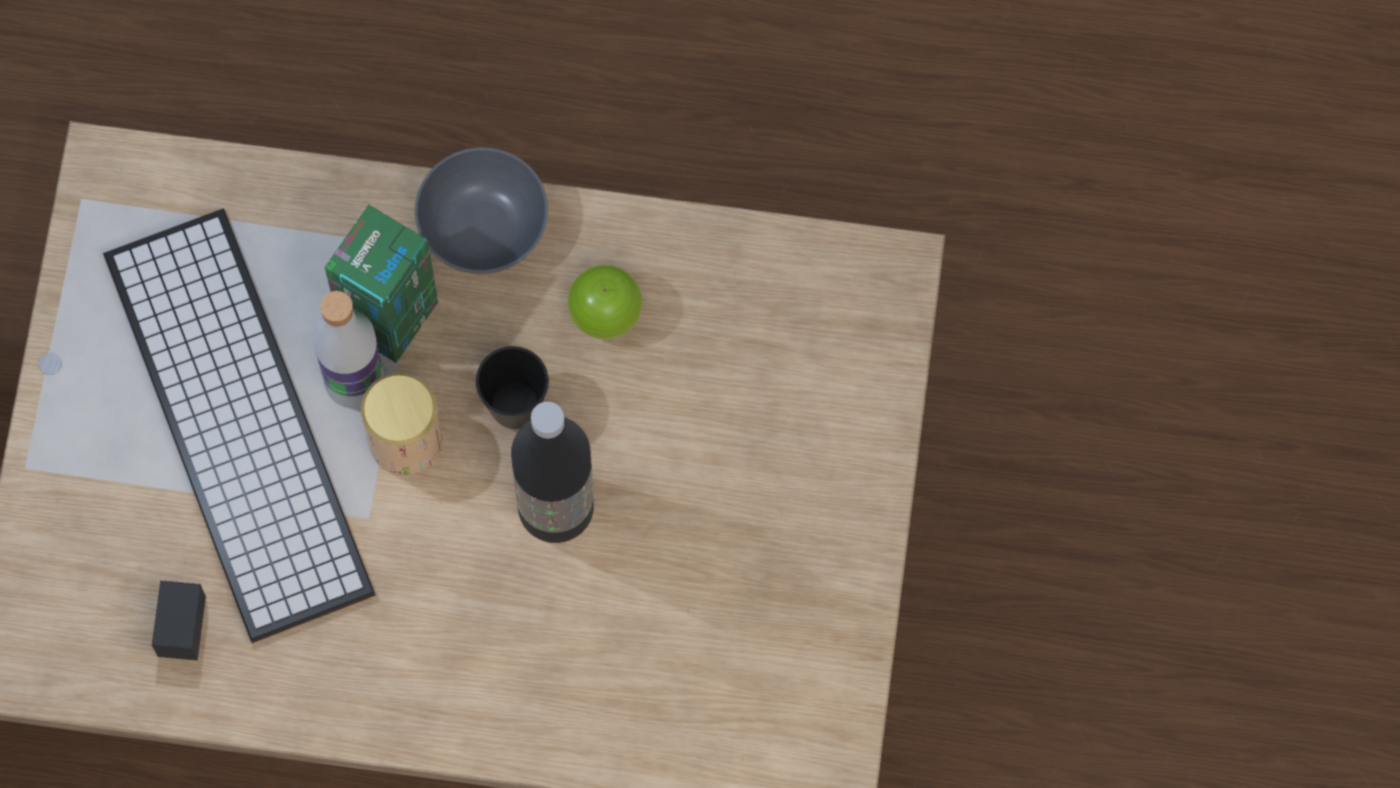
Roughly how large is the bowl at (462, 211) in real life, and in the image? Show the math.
Physical size ≈ 13.3 cm
Endpoints: (415, 211), (547, 211)
Size in the image = 547 − 415 = 132 px
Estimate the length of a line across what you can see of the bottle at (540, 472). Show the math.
Physical size ≈ 7.4 cm
Endpoints: (513, 475), (591, 469)
Size in the image = √((591 − 513)² + (475 − 469)²) = 78 px
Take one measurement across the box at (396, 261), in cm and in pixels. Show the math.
Physical size ≈ 9.6 cm
Endpoints: (362, 312), (416, 233)
Size in the image = √((416 − 362)² + (312 − 233)²) = 96 px
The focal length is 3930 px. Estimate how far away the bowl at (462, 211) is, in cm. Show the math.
Depth = focal length × physical size ÷ size in the image = 3930 × 13.3 ÷ 132 = 396.0 cm
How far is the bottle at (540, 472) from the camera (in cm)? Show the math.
Depth = focal length × physical size ÷ size in the image = 3930 × 7.4 ÷ 78 = 372.8 cm
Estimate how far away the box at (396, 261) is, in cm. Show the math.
Depth = focal length × physical size ÷ size in the image = 3930 × 9.6 ÷ 96 = 393.0 cm
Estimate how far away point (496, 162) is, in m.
3.972
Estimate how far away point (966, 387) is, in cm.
483.7
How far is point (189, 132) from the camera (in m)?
4.928
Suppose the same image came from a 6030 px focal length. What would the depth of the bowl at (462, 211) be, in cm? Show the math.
Depth = focal length × physical size ÷ size in the image = 6030 × 13.3 ÷ 132 = 607.6 cm
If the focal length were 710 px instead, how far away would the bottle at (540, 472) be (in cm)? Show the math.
Depth = focal length × physical size ÷ size in the image = 710 × 7.4 ÷ 78 = 67.4 cm
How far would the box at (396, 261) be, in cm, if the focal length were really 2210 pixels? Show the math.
Depth = focal length × physical size ÷ size in the image = 2210 × 9.6 ÷ 96 = 221.0 cm
